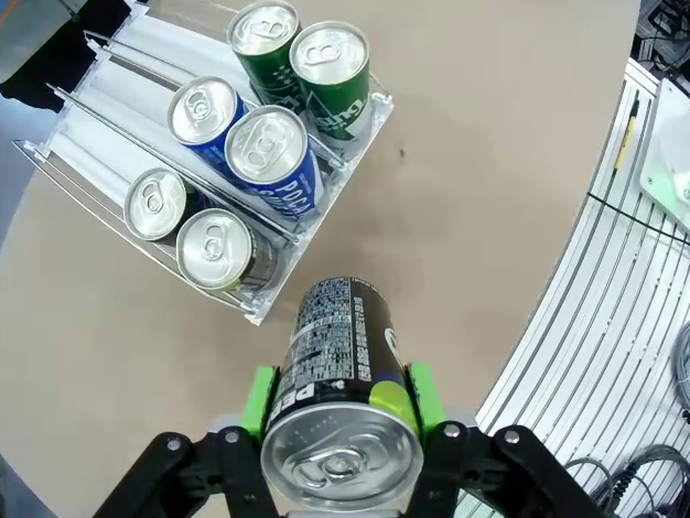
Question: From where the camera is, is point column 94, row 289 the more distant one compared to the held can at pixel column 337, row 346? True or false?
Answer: True.

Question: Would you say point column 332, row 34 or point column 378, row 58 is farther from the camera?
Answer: point column 378, row 58

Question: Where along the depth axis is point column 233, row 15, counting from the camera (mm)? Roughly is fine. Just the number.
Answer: 398

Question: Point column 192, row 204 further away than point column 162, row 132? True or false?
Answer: False.

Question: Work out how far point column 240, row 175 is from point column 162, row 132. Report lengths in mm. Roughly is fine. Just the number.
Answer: 222

